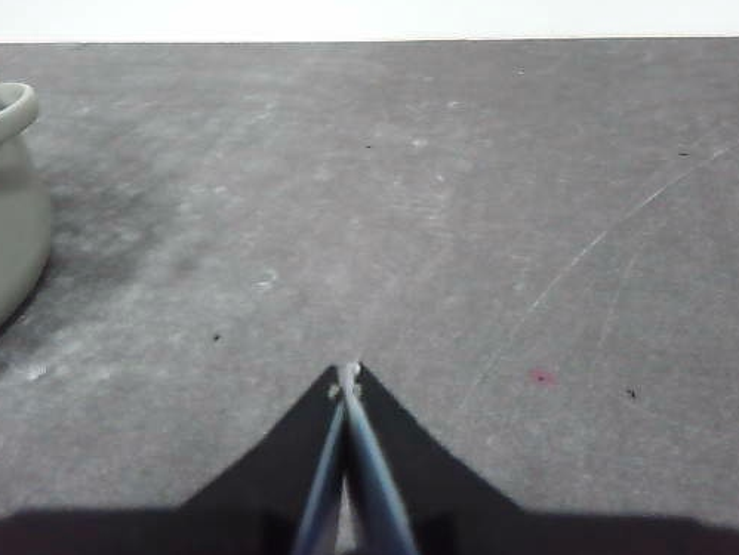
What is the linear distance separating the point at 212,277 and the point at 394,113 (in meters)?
0.261

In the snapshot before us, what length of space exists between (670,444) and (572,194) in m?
0.204

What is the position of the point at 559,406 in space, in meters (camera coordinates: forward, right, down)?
(0.288, 0.080, 0.054)

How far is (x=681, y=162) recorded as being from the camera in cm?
46.3

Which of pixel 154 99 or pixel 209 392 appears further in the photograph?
pixel 154 99

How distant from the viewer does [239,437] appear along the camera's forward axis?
0.928 feet

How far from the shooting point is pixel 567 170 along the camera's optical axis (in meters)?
0.463

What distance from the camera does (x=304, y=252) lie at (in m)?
0.398

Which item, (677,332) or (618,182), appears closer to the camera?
(677,332)

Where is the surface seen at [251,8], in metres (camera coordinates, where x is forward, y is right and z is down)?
(0.768, -0.138, -0.316)

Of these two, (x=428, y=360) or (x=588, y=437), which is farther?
(x=428, y=360)

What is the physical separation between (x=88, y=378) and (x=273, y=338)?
0.294 ft

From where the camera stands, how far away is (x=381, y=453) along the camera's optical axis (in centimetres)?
9.3

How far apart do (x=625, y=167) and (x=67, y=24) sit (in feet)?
2.330

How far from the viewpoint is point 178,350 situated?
13.04 inches

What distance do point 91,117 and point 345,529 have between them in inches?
19.61

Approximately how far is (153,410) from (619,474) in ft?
0.640

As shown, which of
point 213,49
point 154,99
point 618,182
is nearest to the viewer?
point 618,182

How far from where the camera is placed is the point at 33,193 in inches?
13.96

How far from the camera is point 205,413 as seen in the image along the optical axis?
295mm

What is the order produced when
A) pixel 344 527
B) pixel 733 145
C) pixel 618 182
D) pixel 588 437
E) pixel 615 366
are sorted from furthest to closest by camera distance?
pixel 733 145 > pixel 618 182 > pixel 615 366 > pixel 588 437 > pixel 344 527

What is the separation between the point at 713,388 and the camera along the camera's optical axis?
0.955ft

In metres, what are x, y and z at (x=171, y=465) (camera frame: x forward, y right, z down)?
(0.273, -0.081, 0.076)
